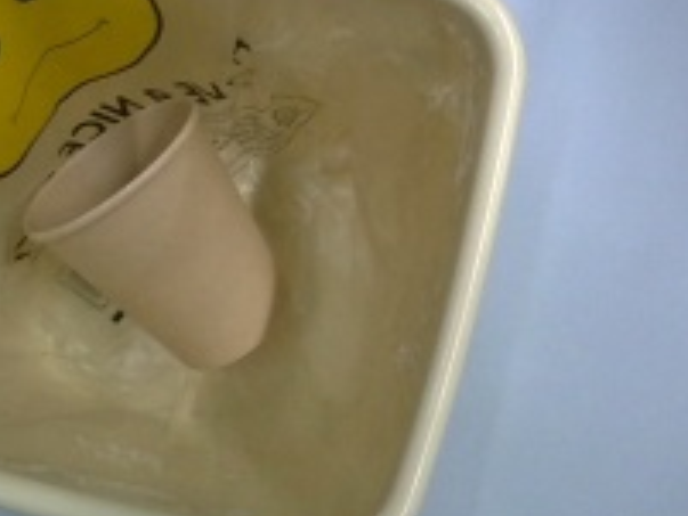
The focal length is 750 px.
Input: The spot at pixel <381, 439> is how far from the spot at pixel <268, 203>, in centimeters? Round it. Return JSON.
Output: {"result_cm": 15}
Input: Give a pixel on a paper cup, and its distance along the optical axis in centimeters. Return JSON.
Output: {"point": [155, 254], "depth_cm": 24}
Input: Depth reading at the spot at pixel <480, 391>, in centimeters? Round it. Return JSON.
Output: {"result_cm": 33}
